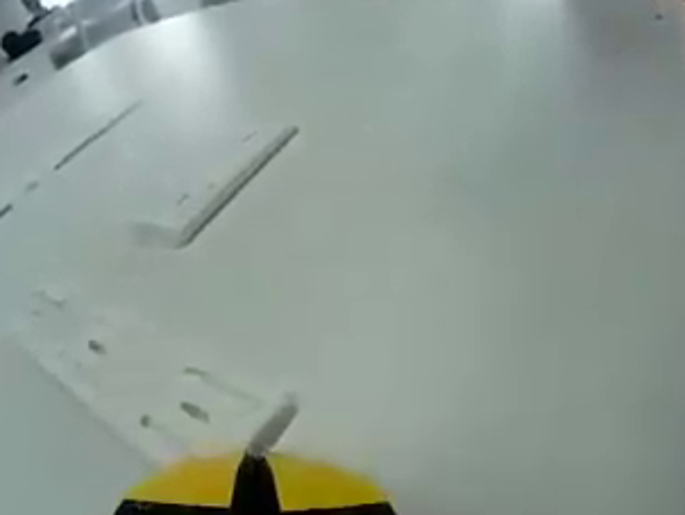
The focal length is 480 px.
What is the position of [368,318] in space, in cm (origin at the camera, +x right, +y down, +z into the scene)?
(1.0, 2.2, 17.1)

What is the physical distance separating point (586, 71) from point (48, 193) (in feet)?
1.381

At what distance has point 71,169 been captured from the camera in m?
0.372

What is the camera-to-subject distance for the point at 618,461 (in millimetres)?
108

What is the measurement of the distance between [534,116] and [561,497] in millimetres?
206

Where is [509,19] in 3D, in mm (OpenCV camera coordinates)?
(164, -217, 392)

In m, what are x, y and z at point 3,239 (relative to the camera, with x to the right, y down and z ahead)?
(-0.258, -0.014, 0.304)

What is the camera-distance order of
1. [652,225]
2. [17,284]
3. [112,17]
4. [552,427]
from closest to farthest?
[552,427]
[652,225]
[17,284]
[112,17]

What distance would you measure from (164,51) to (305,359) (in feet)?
2.169

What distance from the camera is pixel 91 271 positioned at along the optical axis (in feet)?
0.771

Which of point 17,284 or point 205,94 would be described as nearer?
point 17,284

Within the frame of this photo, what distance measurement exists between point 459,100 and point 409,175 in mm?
86

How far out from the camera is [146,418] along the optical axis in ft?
0.513

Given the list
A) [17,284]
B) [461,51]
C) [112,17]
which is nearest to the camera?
[17,284]

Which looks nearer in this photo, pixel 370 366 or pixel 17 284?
pixel 370 366

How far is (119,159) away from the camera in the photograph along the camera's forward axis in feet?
1.146

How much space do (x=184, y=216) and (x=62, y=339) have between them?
0.092 m

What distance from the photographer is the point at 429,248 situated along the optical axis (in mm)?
192

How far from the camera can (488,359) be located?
14.6 cm

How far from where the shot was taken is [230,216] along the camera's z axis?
243 mm

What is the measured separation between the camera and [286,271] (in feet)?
0.656

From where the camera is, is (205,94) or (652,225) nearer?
(652,225)
